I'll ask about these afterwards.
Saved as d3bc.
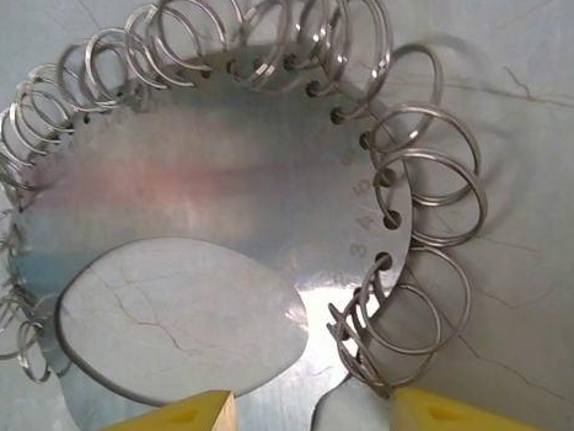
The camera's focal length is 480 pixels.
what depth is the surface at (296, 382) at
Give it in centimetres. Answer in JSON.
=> {"answer_cm": 11.9}
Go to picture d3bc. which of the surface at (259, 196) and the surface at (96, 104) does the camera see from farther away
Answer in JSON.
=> {"answer": "surface at (96, 104)"}
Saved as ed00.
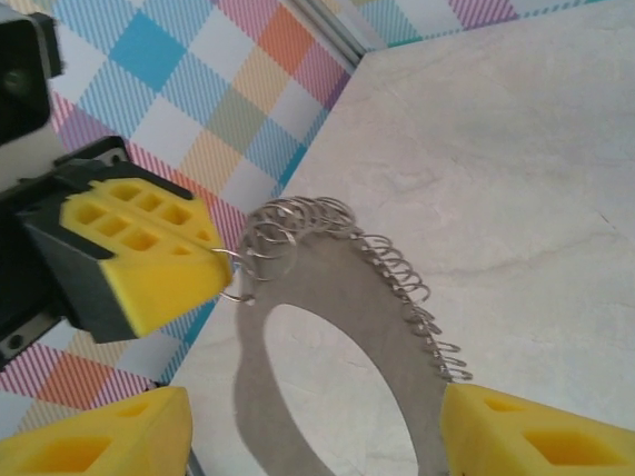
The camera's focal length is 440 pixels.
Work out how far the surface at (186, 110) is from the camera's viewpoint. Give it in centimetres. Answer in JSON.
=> {"answer_cm": 72.1}
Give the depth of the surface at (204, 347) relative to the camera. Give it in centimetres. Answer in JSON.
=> {"answer_cm": 70.9}
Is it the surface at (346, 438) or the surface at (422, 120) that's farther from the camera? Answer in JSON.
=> {"answer": "surface at (422, 120)"}
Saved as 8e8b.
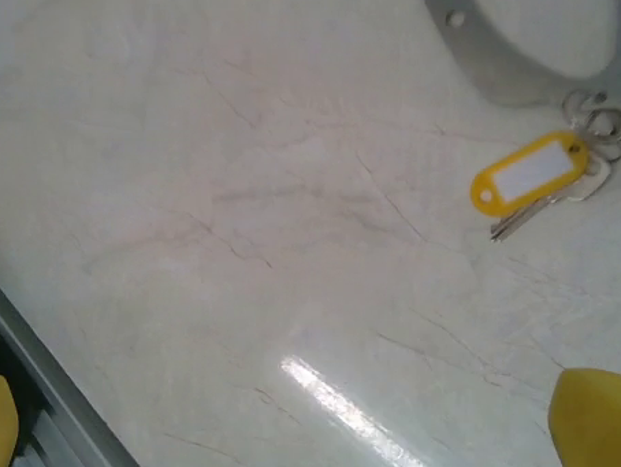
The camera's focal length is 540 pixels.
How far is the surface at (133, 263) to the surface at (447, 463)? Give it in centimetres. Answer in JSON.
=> {"answer_cm": 22.6}
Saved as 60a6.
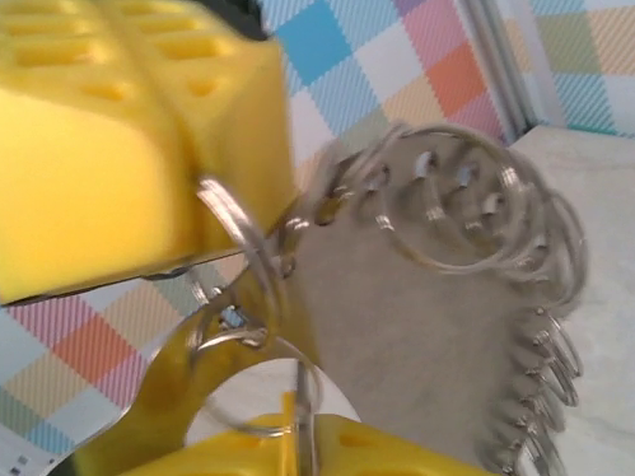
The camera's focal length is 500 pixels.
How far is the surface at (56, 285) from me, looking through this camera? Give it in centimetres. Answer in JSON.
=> {"answer_cm": 6.3}
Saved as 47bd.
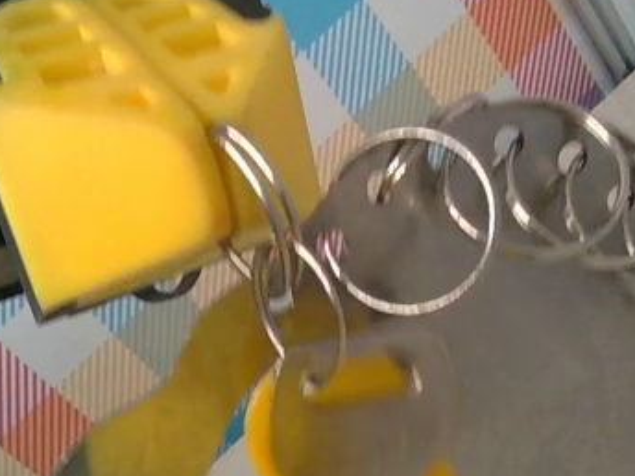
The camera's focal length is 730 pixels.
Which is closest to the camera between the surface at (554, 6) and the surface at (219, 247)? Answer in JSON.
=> {"answer": "surface at (219, 247)"}
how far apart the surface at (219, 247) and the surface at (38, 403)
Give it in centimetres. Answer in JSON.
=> {"answer_cm": 73.4}
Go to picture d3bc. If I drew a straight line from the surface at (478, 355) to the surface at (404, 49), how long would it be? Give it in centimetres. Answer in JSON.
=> {"answer_cm": 6.5}
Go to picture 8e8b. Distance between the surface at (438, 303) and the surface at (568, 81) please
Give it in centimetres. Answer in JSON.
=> {"answer_cm": 10.9}
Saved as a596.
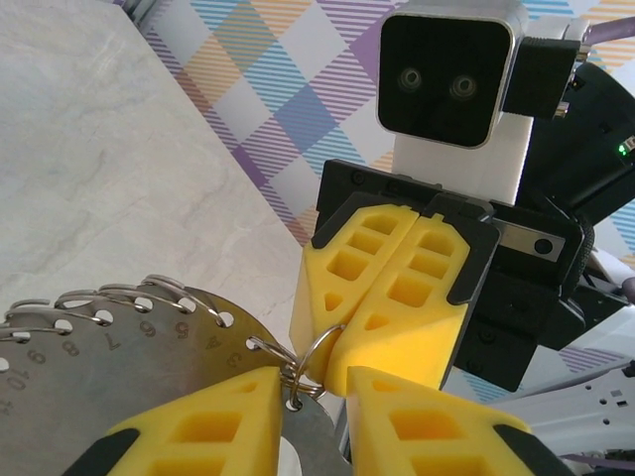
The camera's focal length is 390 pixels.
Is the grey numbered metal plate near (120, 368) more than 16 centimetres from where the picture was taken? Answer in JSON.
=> {"answer": false}
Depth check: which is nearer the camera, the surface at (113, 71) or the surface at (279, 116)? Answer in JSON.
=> {"answer": "surface at (113, 71)"}
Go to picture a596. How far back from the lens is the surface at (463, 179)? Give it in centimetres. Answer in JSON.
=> {"answer_cm": 15.9}
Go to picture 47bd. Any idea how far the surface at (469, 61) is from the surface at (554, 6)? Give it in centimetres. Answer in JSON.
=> {"answer_cm": 12.1}
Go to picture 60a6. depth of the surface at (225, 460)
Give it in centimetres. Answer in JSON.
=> {"answer_cm": 7.2}
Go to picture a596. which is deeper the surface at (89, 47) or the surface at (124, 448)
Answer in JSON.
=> {"answer": "surface at (89, 47)"}
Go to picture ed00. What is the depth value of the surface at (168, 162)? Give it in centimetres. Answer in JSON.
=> {"answer_cm": 72.3}
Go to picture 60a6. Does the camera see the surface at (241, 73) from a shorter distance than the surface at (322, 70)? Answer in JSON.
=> {"answer": true}
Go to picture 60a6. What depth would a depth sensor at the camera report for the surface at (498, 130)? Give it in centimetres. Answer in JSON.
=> {"answer_cm": 86.9}
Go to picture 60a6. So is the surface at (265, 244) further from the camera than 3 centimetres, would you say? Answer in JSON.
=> {"answer": true}
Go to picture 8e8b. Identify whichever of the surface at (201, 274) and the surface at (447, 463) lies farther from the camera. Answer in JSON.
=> {"answer": "surface at (201, 274)"}
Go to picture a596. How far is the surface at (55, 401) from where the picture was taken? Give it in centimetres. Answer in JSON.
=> {"answer_cm": 9.2}
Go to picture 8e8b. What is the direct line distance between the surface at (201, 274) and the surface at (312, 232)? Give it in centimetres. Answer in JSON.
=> {"answer_cm": 8.0}
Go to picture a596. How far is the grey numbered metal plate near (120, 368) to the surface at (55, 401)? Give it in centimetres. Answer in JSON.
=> {"answer_cm": 1.8}
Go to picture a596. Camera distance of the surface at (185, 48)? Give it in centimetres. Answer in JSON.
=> {"answer_cm": 71.2}
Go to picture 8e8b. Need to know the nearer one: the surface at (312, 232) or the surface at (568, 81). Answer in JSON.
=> {"answer": "surface at (568, 81)"}
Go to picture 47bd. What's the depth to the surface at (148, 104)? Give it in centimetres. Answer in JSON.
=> {"answer_cm": 9.7}
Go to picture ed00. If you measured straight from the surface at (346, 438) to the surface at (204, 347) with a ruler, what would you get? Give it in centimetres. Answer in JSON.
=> {"answer_cm": 34.9}
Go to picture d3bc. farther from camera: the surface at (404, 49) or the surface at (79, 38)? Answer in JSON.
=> {"answer": "surface at (79, 38)"}
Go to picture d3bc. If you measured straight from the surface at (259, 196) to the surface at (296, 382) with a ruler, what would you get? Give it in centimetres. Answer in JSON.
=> {"answer_cm": 4.8}
